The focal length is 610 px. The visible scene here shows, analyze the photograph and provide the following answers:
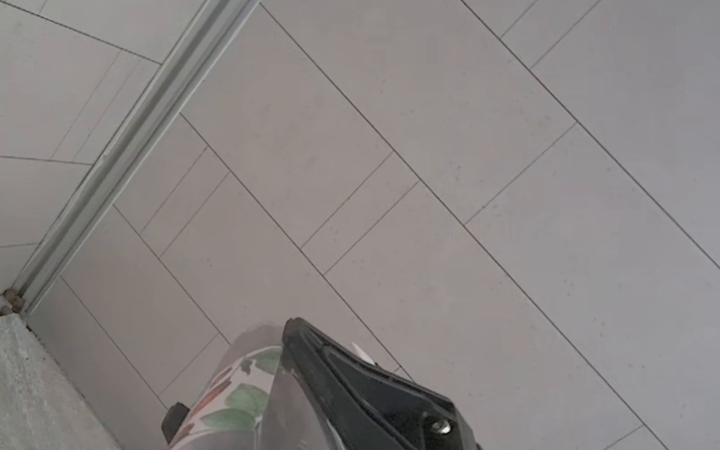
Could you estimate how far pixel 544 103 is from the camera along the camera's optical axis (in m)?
0.633

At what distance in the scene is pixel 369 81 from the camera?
654mm

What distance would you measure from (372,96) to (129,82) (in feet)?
0.804

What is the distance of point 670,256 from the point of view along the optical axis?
2.044 ft

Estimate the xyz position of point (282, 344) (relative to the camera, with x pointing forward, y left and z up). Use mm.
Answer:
(220, 29, -41)

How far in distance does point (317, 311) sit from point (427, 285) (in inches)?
4.50

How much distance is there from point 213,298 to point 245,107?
20.0 centimetres

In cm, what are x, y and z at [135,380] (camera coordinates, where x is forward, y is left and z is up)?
(71.1, 28.1, -18.2)

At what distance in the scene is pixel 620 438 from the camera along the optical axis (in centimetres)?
63.3

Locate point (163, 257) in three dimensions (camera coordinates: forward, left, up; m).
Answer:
(0.697, 0.234, -0.035)

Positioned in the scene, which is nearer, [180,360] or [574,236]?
[574,236]

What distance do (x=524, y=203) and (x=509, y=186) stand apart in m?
0.020

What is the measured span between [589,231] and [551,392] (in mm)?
144

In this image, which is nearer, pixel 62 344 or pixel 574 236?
pixel 574 236

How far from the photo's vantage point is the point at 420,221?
0.652 metres

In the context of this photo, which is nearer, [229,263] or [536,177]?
[536,177]

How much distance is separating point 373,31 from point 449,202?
0.171m

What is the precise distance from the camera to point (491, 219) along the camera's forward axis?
643mm

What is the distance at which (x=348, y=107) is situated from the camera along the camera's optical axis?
0.658 meters

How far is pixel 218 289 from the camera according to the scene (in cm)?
68.8

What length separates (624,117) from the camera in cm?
62.5
